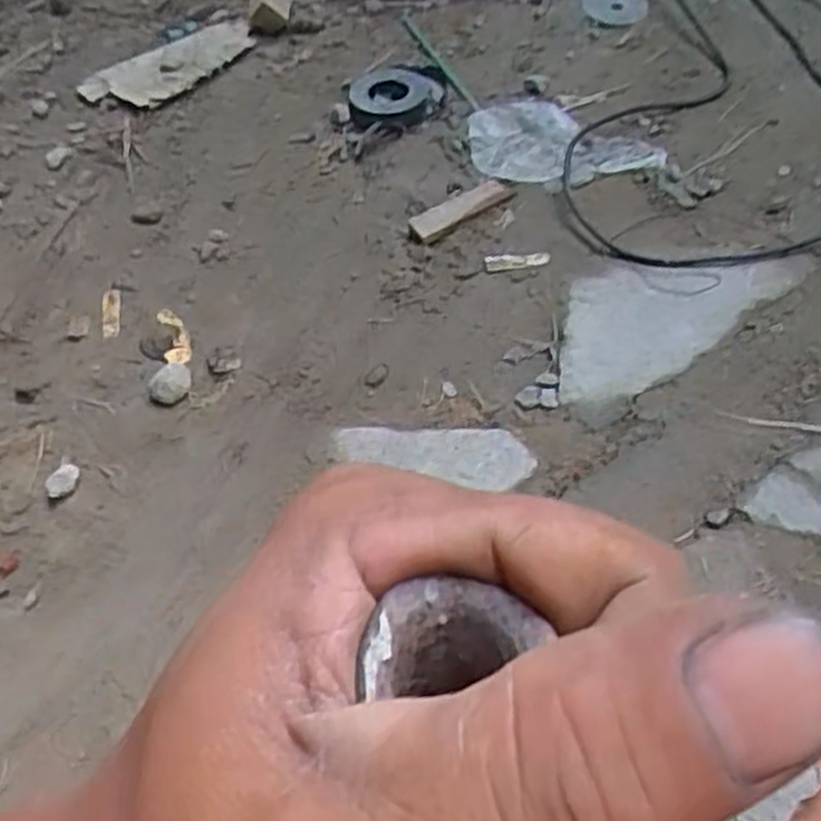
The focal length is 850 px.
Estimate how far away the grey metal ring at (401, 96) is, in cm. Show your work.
Edge pixels: (347, 97), (445, 94)
True span ≈ 10.5 cm
Apparent span = √((445 − 347)² + (97 − 94)²) = 98 px
Depth = focal length × true span / apparent span = 850 × 10.5 / 98 = 91.1 cm
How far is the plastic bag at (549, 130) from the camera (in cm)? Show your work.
Edge pixels: (468, 138), (666, 151)
True span ≈ 20.0 cm
Apparent span = √((666 − 468)² + (151 − 138)²) = 198 px
Depth = focal length × true span / apparent span = 850 × 20.0 / 198 = 85.9 cm
